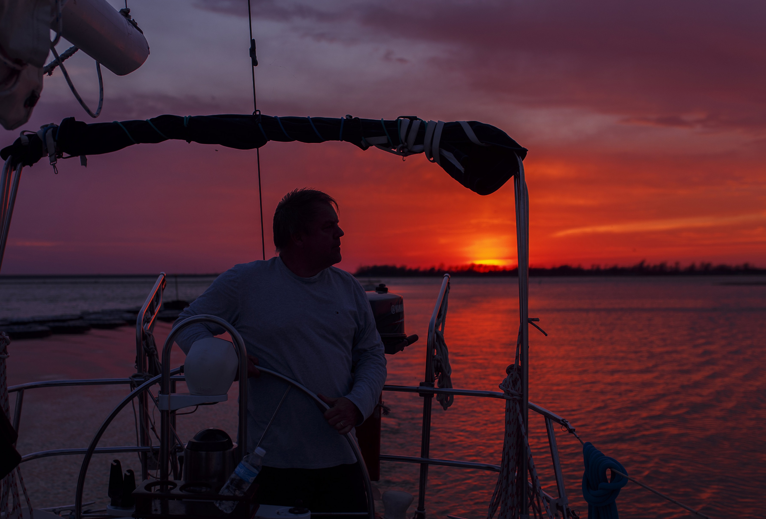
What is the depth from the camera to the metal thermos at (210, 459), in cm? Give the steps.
Opposite edges: (213, 427), (214, 490)
Real size parallel to the image plane ≈ 18.7 cm
Apparent size = √((214 − 213)² + (490 − 427)²) = 63 px
Focal length ≈ 530 px
Depth = focal length × real size / apparent size = 530 × 18.7 / 63 = 157.3 cm
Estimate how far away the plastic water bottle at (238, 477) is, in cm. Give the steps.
Opposite edges: (262, 448), (220, 509)
Real size parallel to the image plane ≈ 21.0 cm
Apparent size = √((262 − 220)² + (509 − 448)²) = 74 px
Depth = focal length × real size / apparent size = 530 × 21.0 / 74 = 150.4 cm
